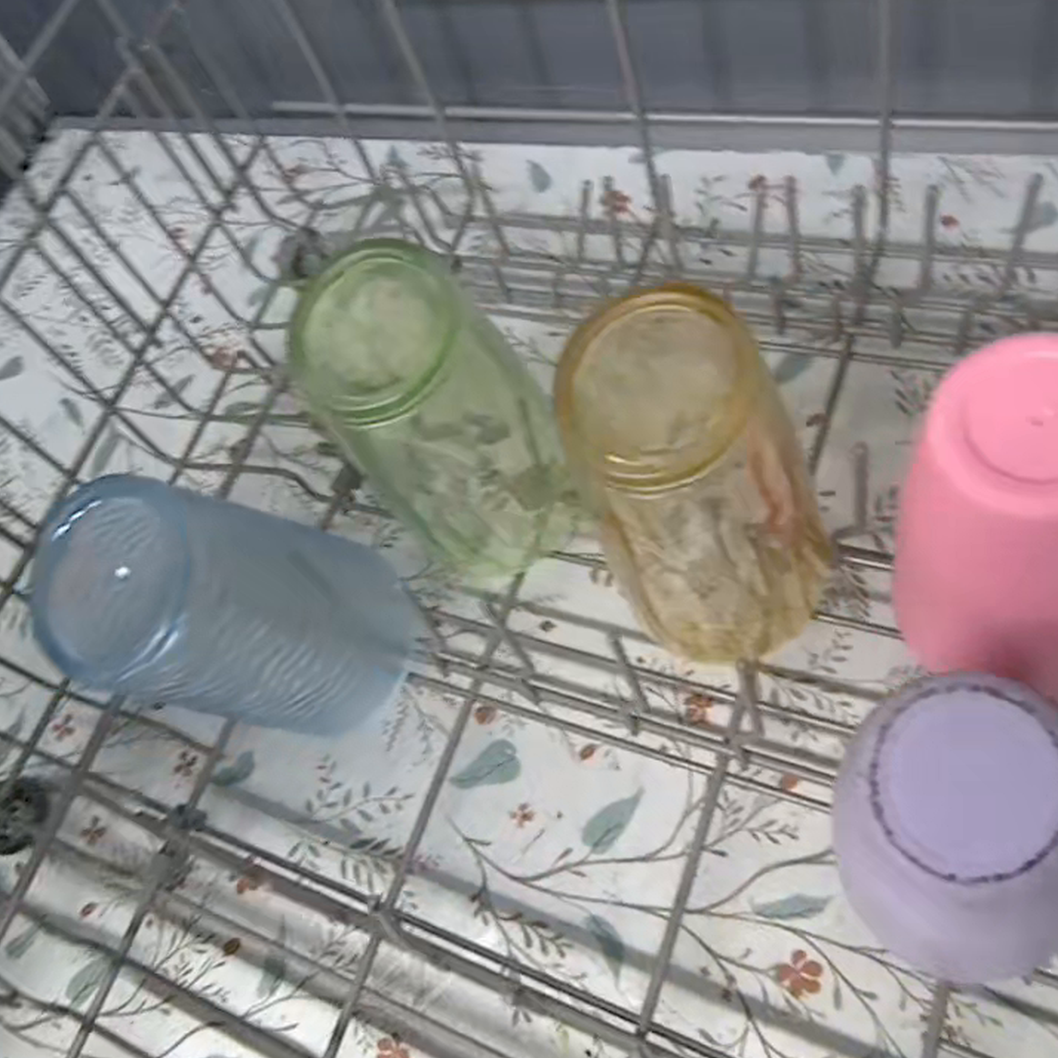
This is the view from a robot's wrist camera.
> Determine the length of the blue tumbler. In m, please. No need to be exact.
0.15
> Ranking the blue tumbler and the pink cup seen at (x=1029, y=523) by distance from the camera, which comes out farther?
blue tumbler
> How far back from the lens is the lilac cup seen at (x=969, y=800) (m)? No need to be exact.
0.24
